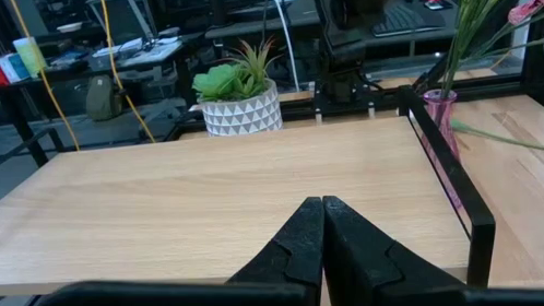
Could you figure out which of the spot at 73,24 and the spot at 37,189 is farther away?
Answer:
the spot at 73,24
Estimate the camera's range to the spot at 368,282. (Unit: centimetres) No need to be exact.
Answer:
6cm
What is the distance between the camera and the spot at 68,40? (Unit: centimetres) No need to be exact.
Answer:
324cm
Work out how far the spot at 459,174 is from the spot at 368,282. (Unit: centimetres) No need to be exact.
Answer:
17cm
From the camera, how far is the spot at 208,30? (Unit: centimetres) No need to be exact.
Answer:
112cm
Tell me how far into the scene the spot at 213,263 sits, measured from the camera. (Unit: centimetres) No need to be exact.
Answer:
23cm
